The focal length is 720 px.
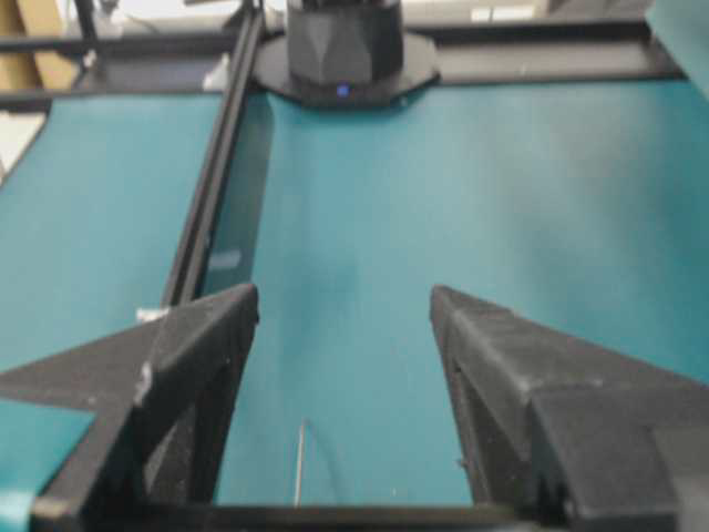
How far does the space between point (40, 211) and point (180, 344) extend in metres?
0.557

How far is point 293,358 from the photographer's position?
460mm

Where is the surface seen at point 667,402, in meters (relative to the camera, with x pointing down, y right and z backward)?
(0.014, 0.036, -0.081)

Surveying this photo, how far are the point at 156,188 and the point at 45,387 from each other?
56.2cm

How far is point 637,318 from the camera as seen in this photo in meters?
0.476

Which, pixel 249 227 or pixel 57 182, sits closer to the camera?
pixel 249 227

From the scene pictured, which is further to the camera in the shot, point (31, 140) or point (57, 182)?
point (31, 140)

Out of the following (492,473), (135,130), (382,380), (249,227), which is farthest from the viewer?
(135,130)

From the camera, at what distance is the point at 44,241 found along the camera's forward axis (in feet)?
1.863

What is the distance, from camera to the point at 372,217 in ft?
1.899

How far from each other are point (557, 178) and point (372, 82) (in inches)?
10.10

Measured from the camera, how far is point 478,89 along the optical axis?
75.7 cm

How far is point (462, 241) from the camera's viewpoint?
55.0 centimetres

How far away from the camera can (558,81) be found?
76.5 centimetres

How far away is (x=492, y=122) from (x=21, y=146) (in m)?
0.464

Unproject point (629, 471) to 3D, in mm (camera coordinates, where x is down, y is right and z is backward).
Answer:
(19, 27, -69)

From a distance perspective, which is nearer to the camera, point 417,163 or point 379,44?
point 417,163

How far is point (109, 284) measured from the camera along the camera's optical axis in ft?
1.714

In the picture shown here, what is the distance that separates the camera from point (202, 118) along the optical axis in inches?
28.44

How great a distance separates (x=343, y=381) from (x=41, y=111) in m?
0.538

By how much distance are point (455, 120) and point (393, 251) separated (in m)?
0.220

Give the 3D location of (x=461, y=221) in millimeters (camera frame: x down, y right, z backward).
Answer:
(-44, 88, -571)

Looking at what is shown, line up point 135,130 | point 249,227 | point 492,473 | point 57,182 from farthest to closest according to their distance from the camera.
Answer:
point 135,130 > point 57,182 > point 249,227 > point 492,473
